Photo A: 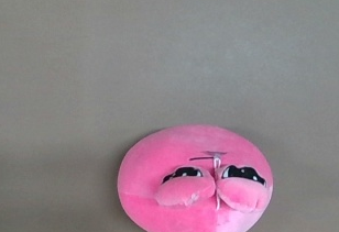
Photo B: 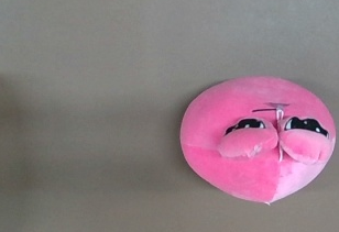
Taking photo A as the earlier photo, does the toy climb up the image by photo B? Yes.
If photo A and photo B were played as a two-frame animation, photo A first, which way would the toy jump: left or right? Right.
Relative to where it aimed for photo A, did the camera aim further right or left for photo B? Left.
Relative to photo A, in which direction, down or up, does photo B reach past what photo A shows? Down.
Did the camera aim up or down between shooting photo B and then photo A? Up.
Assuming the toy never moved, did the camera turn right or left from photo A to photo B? Left.
